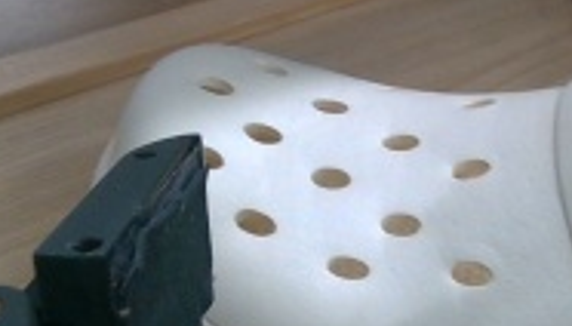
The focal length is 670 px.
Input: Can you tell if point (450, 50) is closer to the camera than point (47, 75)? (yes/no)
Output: no
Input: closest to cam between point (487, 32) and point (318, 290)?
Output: point (318, 290)
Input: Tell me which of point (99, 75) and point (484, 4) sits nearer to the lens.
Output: point (99, 75)
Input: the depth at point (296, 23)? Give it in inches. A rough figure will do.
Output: around 12 inches
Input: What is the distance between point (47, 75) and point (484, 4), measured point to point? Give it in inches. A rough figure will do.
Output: around 8 inches
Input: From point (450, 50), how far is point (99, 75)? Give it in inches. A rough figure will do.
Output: around 6 inches
